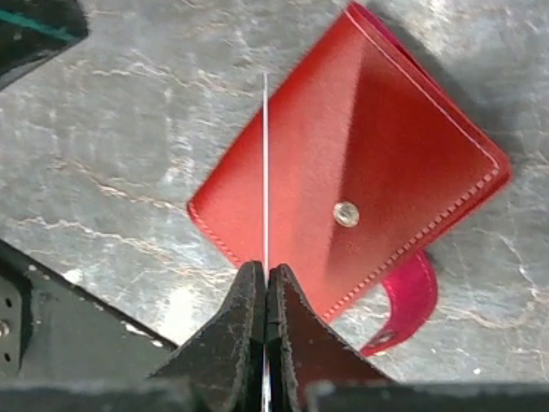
[INFO] viewer distance to pixel (40, 297) (cm): 33.4
[INFO] pixel (228, 178) ↔ pixel (533, 125) distance (cm): 10.9
[INFO] camera-to-pixel (222, 153) distance (cm): 22.7
